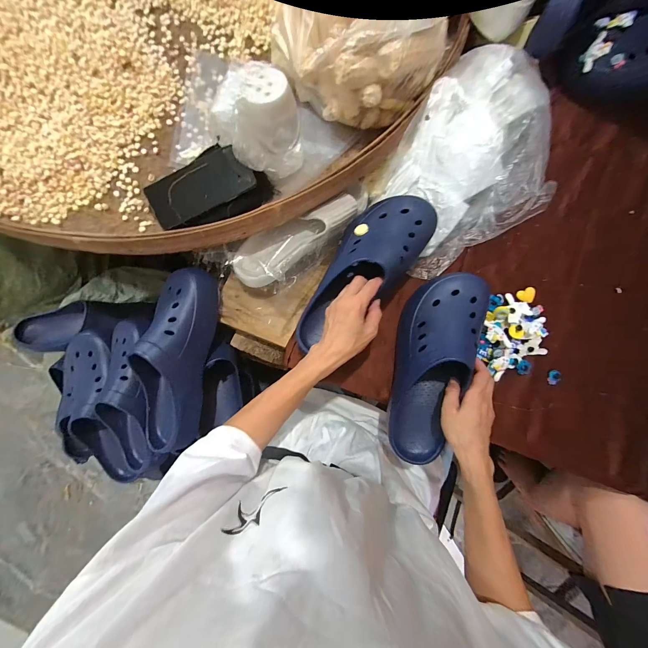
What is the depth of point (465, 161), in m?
0.407
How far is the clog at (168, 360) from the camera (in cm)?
45.0
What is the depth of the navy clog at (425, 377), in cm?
44.3
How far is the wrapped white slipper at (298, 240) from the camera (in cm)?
46.6
